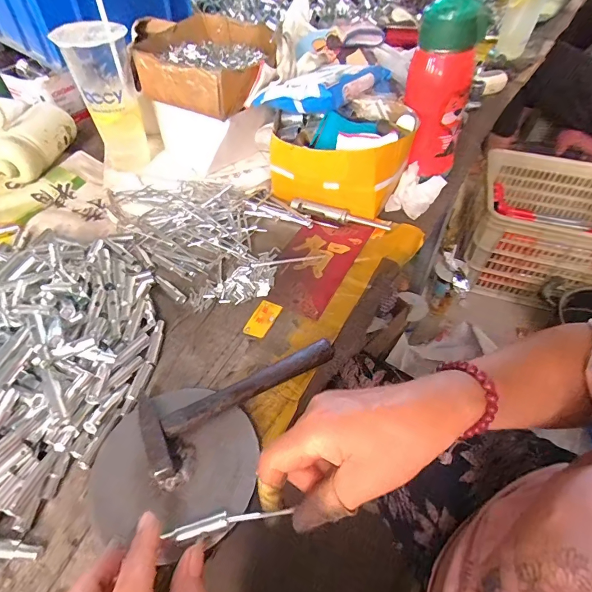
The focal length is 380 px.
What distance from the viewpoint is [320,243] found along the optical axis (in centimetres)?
46.5

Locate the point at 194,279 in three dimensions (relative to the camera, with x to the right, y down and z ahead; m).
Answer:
(-0.118, -0.019, 0.441)

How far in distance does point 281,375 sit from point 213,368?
7.2cm

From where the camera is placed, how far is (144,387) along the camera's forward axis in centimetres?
34.8

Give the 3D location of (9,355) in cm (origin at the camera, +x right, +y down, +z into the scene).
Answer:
(-23.7, 4.9, 31.3)

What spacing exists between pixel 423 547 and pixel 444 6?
24.23 inches

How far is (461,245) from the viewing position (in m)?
1.23

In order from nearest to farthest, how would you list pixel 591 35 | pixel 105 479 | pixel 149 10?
pixel 105 479 < pixel 149 10 < pixel 591 35

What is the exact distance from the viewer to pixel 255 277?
43.4 cm

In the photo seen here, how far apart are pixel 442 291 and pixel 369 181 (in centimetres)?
66.2

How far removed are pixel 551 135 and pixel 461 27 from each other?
134.3 cm

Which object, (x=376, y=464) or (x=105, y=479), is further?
(x=105, y=479)

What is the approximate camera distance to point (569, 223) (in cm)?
124.1

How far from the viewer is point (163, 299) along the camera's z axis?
1.377ft

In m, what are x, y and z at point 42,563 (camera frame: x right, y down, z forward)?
(-0.177, 0.187, 0.266)

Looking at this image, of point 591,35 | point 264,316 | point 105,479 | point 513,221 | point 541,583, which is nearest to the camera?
point 541,583

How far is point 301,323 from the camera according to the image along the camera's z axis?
1.284 feet

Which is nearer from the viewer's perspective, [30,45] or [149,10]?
[30,45]

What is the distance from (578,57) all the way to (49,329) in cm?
150.7

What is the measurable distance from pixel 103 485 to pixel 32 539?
2.18 inches

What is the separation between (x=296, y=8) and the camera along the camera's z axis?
2.046ft

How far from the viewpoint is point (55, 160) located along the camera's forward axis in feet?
2.02

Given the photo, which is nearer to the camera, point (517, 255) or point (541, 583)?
point (541, 583)
